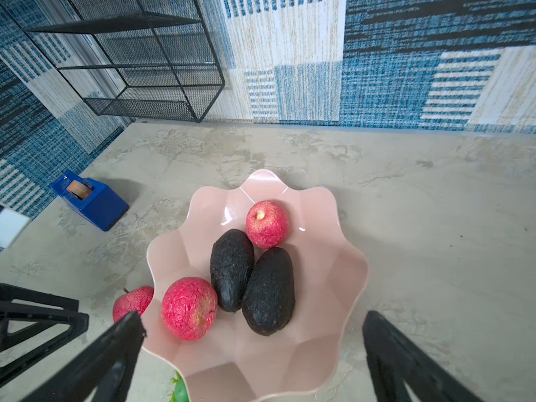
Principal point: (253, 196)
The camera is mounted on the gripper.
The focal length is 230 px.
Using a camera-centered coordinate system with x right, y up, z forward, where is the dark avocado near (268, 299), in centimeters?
1.6, -9.4, 22.7

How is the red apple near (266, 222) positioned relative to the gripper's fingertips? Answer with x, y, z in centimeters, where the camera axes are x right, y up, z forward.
1.8, 2.3, 17.9

